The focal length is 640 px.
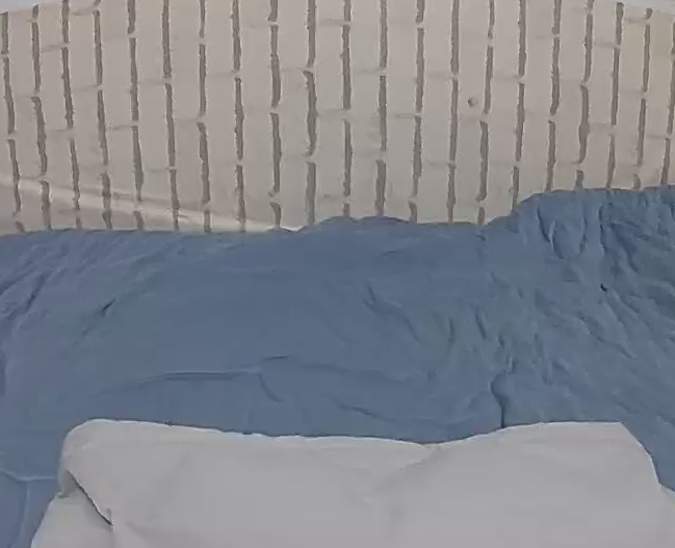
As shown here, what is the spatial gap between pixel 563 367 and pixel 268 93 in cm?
85.5

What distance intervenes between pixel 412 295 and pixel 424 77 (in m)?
0.542

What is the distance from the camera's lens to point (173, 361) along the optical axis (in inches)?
32.87

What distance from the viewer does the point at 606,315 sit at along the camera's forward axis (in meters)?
0.955

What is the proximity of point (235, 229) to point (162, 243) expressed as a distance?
0.752ft

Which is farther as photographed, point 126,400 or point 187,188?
point 187,188

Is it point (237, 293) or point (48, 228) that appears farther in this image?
point (48, 228)

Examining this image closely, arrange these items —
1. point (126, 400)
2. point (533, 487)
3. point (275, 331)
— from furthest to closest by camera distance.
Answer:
point (275, 331)
point (126, 400)
point (533, 487)

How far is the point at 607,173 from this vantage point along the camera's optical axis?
1.392 meters

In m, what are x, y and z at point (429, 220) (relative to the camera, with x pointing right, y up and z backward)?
(0.201, 0.120, -1.425)

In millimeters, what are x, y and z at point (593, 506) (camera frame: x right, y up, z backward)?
(169, -149, -380)

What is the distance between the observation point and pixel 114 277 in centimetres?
108.4

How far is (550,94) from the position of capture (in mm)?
1334

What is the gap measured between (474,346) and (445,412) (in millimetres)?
178

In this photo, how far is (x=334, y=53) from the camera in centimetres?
130.4

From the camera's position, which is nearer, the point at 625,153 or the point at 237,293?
the point at 237,293

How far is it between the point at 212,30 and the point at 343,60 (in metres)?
0.283

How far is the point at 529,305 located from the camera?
3.265 ft

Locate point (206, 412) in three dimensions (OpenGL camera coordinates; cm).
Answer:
(-15.1, -15.5, -71.8)

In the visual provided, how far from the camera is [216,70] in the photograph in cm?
131.3

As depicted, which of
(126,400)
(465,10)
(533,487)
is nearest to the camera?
(533,487)

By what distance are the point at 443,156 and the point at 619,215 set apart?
15.58 inches

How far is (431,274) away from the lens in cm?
112.6
